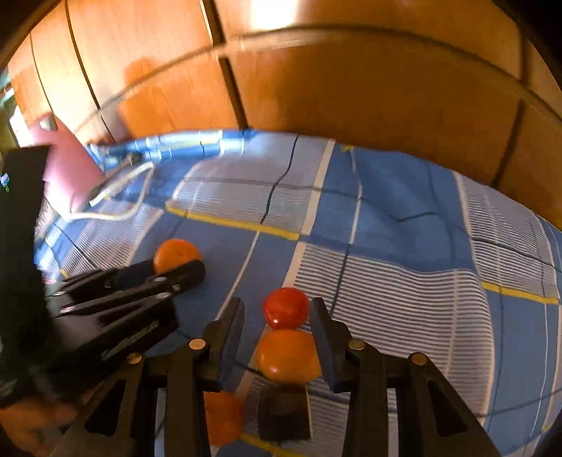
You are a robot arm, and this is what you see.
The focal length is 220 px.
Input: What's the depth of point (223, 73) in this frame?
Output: approx. 21.7 centimeters
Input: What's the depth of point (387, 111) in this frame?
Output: approx. 19.2 centimeters
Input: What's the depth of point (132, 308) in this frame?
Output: approx. 8.1 centimeters
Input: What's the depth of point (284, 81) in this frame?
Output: approx. 20.8 centimeters
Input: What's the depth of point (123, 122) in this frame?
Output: approx. 32.1 centimeters
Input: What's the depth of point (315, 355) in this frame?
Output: approx. 10.5 centimeters
